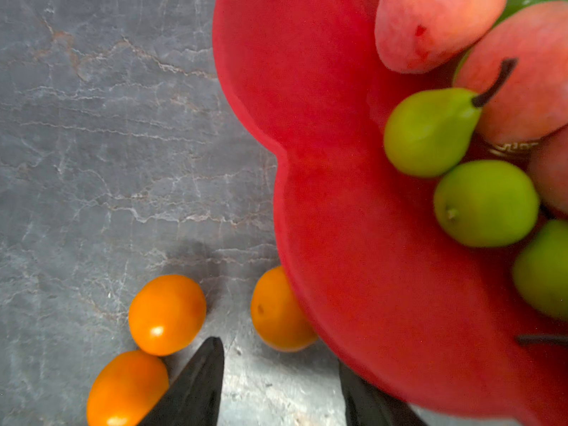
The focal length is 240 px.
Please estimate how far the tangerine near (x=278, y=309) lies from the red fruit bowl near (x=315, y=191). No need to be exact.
45 mm.
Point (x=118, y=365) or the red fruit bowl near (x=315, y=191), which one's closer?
The red fruit bowl near (x=315, y=191).
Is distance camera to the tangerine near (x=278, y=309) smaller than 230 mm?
Yes.
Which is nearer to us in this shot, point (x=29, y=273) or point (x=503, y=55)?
Point (x=503, y=55).
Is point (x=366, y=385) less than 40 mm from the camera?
No.
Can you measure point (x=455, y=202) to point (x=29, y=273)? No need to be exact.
227 mm.
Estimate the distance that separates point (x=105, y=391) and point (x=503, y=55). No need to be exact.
193 mm.
